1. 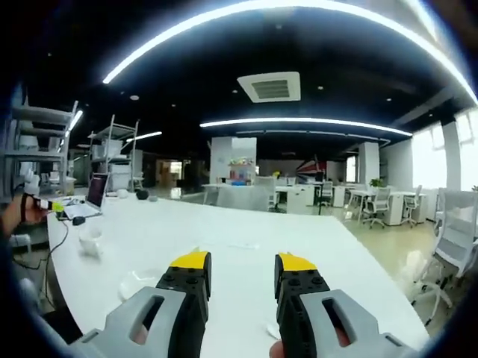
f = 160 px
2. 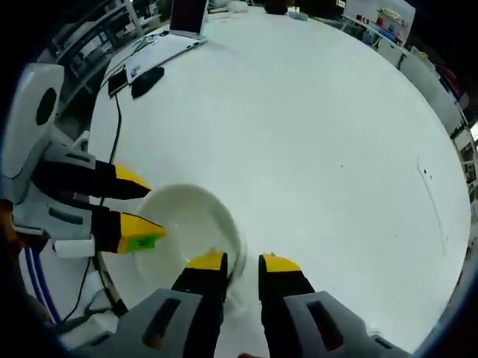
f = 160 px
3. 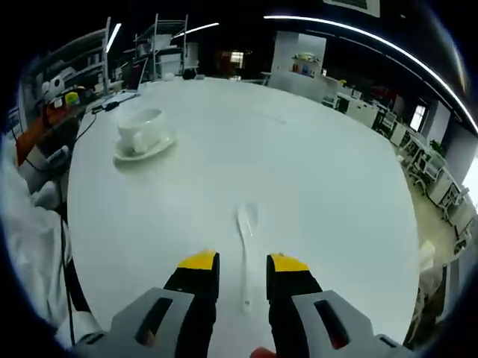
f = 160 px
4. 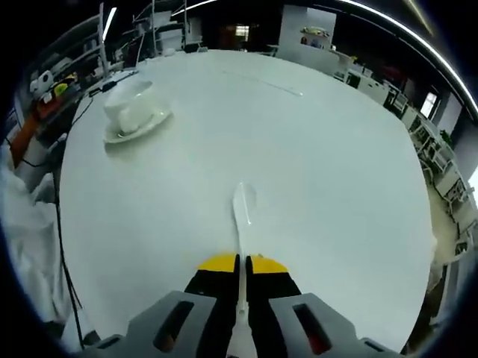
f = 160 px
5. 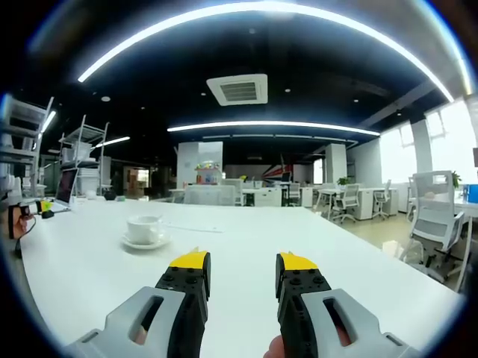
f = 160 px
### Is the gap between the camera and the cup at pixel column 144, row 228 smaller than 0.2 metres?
No.

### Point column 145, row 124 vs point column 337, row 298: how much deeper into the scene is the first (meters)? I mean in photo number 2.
~0.11 metres.

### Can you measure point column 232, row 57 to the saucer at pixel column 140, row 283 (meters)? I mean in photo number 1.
~2.45 metres.

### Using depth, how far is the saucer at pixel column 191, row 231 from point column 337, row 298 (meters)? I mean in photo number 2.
~0.19 metres.

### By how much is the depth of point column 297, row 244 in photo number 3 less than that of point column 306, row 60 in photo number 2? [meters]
0.10 metres.

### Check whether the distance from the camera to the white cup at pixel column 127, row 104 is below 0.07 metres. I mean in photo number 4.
No.

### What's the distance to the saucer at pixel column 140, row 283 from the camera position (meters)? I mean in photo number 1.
~0.25 metres.

